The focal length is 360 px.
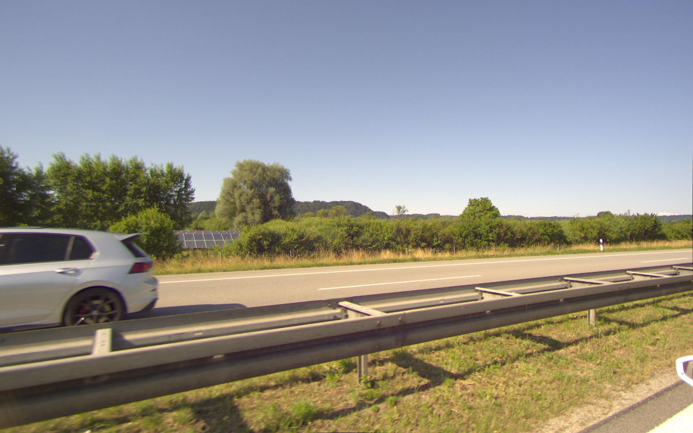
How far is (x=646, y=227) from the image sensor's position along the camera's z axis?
54.5 metres

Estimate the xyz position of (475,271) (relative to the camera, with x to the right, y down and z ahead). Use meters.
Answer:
(4.47, 1.76, 12.51)

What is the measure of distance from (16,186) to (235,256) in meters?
78.0

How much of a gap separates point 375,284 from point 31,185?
74.5 metres

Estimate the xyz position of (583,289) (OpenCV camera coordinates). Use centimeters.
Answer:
(293, 84, 445)

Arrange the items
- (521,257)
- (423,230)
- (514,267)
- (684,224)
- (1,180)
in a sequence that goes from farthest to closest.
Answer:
1. (684,224)
2. (1,180)
3. (423,230)
4. (521,257)
5. (514,267)

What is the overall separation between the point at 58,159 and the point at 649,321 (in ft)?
251

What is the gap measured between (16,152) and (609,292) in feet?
268

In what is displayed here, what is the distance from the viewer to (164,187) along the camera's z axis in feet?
206

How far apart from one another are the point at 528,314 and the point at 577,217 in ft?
170

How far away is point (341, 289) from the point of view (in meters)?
8.45

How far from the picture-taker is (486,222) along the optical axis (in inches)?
1479

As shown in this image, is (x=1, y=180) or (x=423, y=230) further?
(x=1, y=180)

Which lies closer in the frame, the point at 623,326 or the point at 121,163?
the point at 623,326

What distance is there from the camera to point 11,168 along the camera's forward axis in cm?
5867

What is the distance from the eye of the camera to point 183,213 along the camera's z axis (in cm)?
6625

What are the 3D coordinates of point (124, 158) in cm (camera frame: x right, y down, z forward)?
(-3948, -1017, 6248)

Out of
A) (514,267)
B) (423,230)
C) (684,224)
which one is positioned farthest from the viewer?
(684,224)

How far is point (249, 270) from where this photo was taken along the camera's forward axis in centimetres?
582

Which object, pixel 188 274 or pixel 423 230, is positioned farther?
pixel 423 230

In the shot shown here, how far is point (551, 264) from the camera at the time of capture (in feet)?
49.3

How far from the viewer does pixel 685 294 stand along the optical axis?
24.0 feet

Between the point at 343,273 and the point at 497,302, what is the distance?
845 cm
